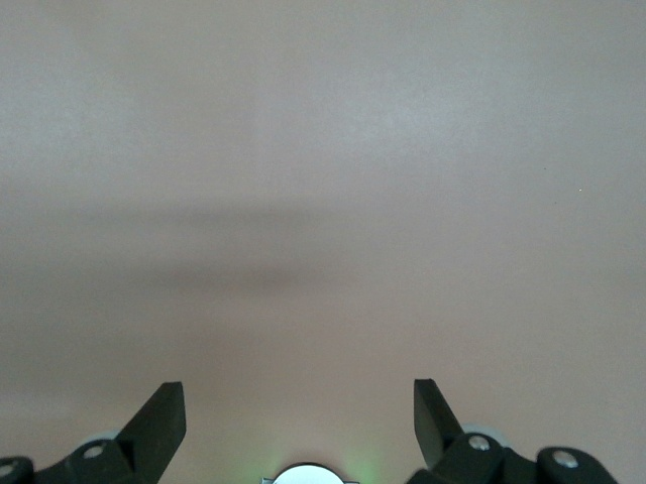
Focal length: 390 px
1. depth from camera for the spot at pixel <210, 307>
In inches, please. Roughly is fine.
26
2. Could you estimate how far the spot at pixel <127, 109> is from the camera (inches)? Roughly is fine.
23
3. Let me check the distance from the spot at pixel <294, 205> to the spot at pixel <210, 307>. In inches, please. Roughly is fine.
9
4. Camera-to-spot at pixel <554, 351> range (inches)? Roughly is fine.
26
5. What's the depth to the spot at pixel <14, 126> (inches)? Roughly is fine.
24
6. Does the gap between the lens and the spot at pixel <294, 205> exceed 18 inches?
yep
